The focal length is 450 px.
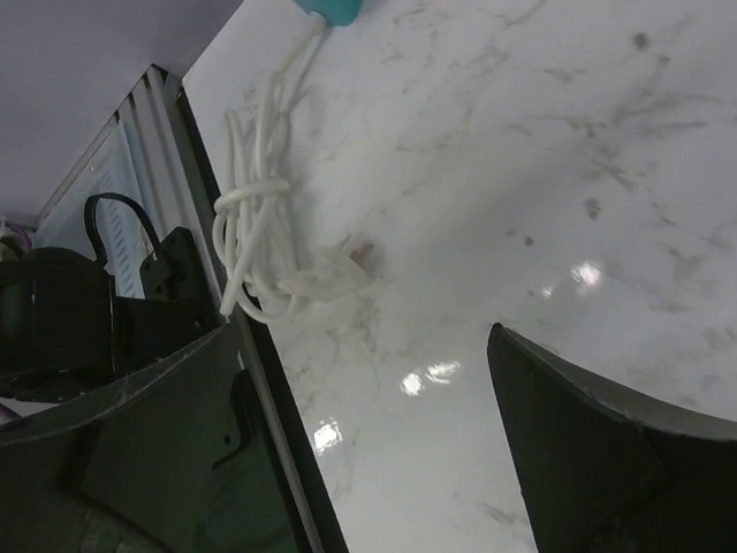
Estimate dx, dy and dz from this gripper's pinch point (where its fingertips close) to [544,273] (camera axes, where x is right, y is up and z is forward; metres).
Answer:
(0.092, 0.023, 0.078)

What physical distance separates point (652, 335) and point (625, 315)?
0.014m

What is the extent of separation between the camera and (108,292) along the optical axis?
286 millimetres

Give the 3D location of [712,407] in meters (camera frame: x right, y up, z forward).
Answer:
(0.142, -0.053, 0.183)

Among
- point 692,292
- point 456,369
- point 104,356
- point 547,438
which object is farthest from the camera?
point 104,356

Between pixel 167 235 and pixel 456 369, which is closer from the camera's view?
pixel 456 369

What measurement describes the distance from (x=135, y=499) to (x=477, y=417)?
0.604 feet

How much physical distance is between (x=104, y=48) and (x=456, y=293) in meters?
0.450

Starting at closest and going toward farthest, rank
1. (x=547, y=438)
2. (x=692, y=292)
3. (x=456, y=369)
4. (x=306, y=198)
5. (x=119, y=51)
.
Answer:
(x=547, y=438) < (x=692, y=292) < (x=456, y=369) < (x=306, y=198) < (x=119, y=51)

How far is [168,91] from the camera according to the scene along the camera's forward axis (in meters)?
0.471

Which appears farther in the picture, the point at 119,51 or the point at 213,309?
the point at 119,51

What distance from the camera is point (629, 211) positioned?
210 mm

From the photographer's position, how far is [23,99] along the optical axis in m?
0.466

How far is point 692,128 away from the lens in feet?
0.660

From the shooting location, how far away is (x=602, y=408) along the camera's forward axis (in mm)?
82

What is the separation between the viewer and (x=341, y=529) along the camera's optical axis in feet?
0.892

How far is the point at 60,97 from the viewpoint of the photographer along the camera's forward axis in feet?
1.569

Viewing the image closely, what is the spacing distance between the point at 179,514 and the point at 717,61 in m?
0.270

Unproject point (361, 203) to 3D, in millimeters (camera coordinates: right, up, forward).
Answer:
(-4, 49, 300)

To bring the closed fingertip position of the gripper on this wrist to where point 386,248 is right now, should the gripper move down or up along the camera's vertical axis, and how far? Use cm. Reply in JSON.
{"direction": "up", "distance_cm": 3.9}

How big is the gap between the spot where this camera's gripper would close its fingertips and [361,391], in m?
0.138

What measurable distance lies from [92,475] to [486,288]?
204 millimetres

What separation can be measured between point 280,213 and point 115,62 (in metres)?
0.301

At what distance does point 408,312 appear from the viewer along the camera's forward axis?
268mm

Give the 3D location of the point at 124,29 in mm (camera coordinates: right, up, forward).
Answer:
(-243, 250, 448)

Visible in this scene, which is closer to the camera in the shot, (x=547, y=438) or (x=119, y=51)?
(x=547, y=438)

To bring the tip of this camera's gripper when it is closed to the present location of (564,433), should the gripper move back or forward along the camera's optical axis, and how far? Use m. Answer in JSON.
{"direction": "back", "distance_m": 0.056}
